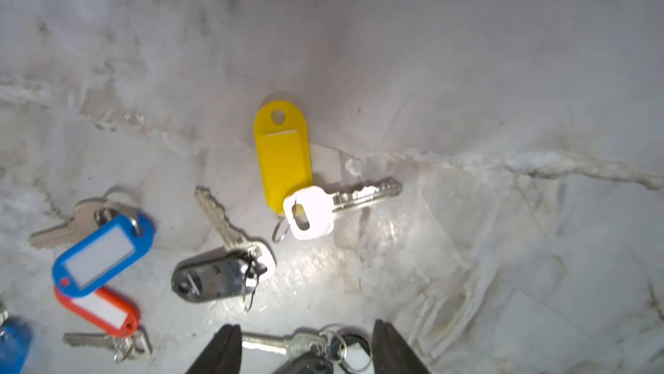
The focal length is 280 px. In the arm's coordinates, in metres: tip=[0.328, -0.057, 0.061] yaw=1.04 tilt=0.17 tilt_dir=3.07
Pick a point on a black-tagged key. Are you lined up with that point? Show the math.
Black-tagged key: at (304, 372)
Going straight down, the gripper lands at: (317, 260)
Gap right in the picture ≈ -0.006 m
Gap up in the picture ≈ -0.069 m
Picture right, in the arm's axes = (cos(yaw), sin(yaw)) = (cos(1.04), sin(1.04)) = (0.506, 0.862)
Picture up, in the arm's axes = (-sin(yaw), cos(yaw)) = (-0.862, 0.506)
Move = gap right * picture right + gap up * picture up = -0.006 * (0.506, 0.862) + (-0.069) * (-0.862, 0.506) = (0.056, -0.040) m
Goal = tip + move = (0.328, -0.057) + (0.056, -0.040) = (0.384, -0.097) m
Distance to move = sqrt(0.056^2 + (-0.040)^2) = 0.069 m
Lined up (within 0.02 m)? 0.069 >= 0.02, so no
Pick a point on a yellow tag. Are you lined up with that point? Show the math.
Yellow tag: at (279, 121)
Going straight down, the gripper lands at: (317, 260)
Gap right in the picture ≈ -0.017 m
Gap up in the picture ≈ 0.064 m
Picture right, in the arm's axes = (cos(yaw), sin(yaw)) = (cos(1.04), sin(1.04)) = (0.506, 0.862)
Picture up, in the arm's axes = (-sin(yaw), cos(yaw)) = (-0.862, 0.506)
Move = gap right * picture right + gap up * picture up = -0.017 * (0.506, 0.862) + 0.064 * (-0.862, 0.506) = (-0.064, 0.018) m
Goal = tip + move = (0.328, -0.057) + (-0.064, 0.018) = (0.264, -0.039) m
Distance to move = sqrt((-0.064)^2 + 0.018^2) = 0.066 m
Lined up (within 0.02 m)? 0.066 >= 0.02, so no
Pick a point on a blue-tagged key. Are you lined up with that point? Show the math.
Blue-tagged key: at (91, 263)
Going straight down, the gripper lands at: (317, 260)
Gap right in the picture ≈ -0.106 m
Gap up in the picture ≈ 0.003 m
Picture right, in the arm's axes = (cos(yaw), sin(yaw)) = (cos(1.04), sin(1.04)) = (0.506, 0.862)
Picture up, in the arm's axes = (-sin(yaw), cos(yaw)) = (-0.862, 0.506)
Move = gap right * picture right + gap up * picture up = -0.106 * (0.506, 0.862) + 0.003 * (-0.862, 0.506) = (-0.056, -0.090) m
Goal = tip + move = (0.328, -0.057) + (-0.056, -0.090) = (0.272, -0.147) m
Distance to move = sqrt((-0.056)^2 + (-0.090)^2) = 0.106 m
Lined up (within 0.02 m)? 0.106 >= 0.02, so no
